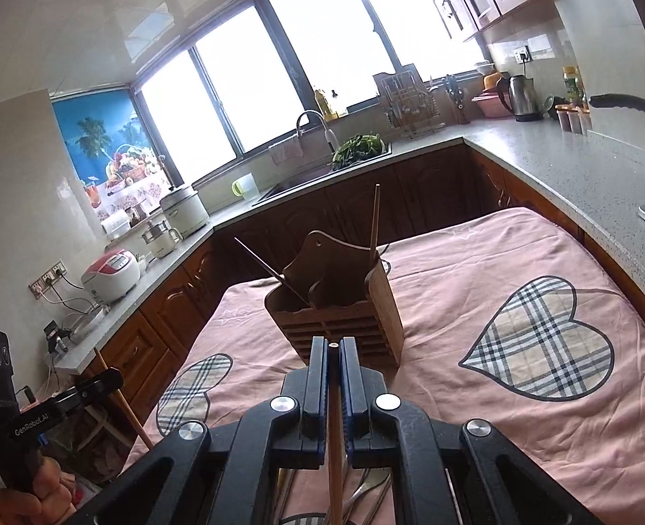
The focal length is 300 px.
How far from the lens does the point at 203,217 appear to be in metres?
1.828

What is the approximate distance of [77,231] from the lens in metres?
1.307

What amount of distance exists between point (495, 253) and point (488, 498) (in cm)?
51.5

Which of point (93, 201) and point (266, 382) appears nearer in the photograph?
point (266, 382)

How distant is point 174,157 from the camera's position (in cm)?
231.8

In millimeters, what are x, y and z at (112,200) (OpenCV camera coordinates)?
(-1511, -452, 1720)

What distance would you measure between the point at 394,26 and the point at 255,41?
100.9cm

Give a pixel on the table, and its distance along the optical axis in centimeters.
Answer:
[492, 274], 43.1 centimeters

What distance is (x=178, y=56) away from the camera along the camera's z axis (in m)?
1.824

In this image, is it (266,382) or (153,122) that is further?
(153,122)

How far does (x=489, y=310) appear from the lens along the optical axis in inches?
14.69

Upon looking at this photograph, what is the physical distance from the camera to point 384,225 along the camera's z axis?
146.9 centimetres

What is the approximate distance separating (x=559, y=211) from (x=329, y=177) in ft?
3.586

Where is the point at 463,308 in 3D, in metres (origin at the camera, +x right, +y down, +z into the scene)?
(0.208, 0.068, 0.401)

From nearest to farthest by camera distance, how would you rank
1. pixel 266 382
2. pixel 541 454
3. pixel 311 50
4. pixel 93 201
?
1. pixel 541 454
2. pixel 266 382
3. pixel 93 201
4. pixel 311 50

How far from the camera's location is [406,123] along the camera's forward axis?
1512 millimetres

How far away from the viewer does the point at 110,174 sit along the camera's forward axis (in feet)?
5.647

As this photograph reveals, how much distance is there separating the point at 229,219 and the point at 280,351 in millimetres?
1286
